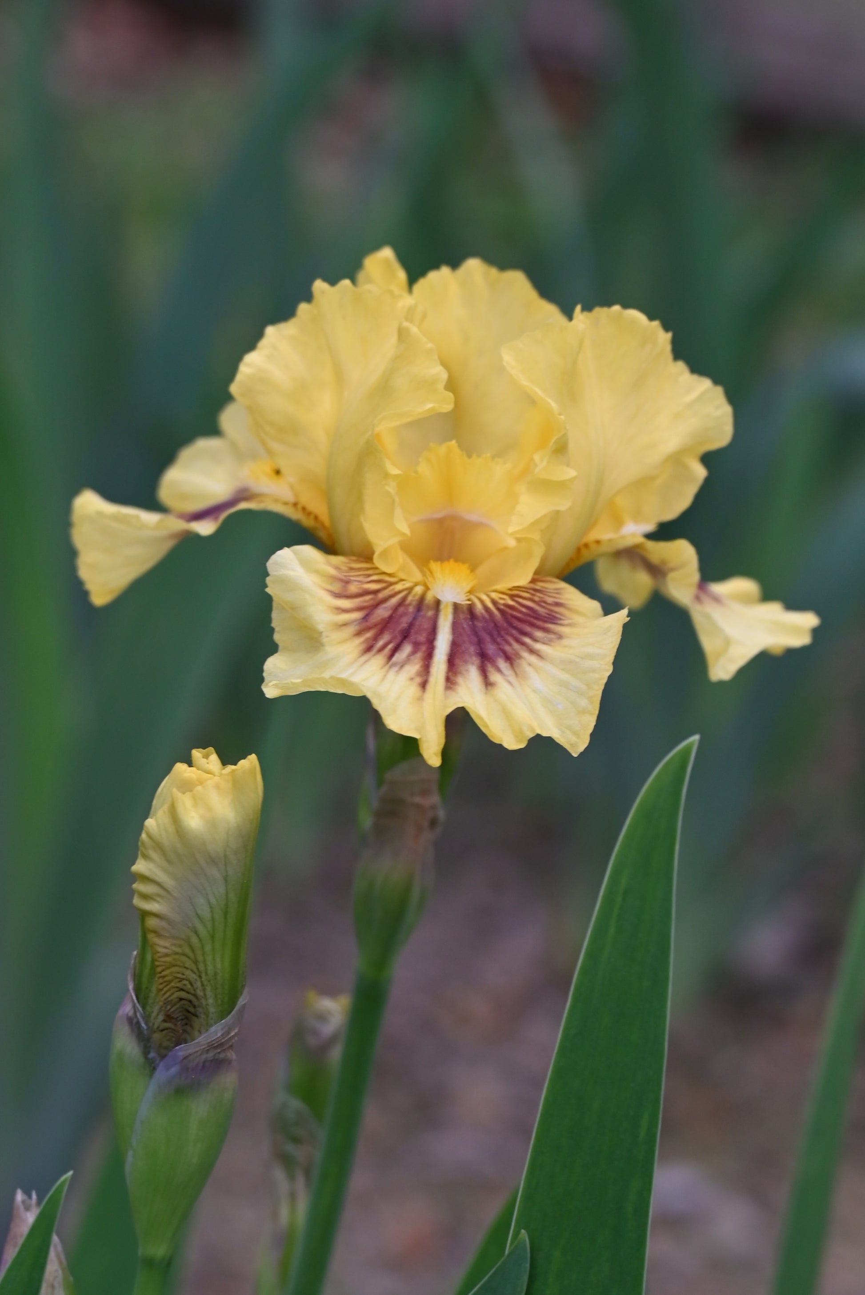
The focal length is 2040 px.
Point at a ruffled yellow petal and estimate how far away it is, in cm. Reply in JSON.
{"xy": [440, 649], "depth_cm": 26.7}
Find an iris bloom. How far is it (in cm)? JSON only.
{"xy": [456, 501], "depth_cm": 29.8}
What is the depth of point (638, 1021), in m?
0.262
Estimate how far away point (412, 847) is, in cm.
28.6
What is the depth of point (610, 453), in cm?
29.6
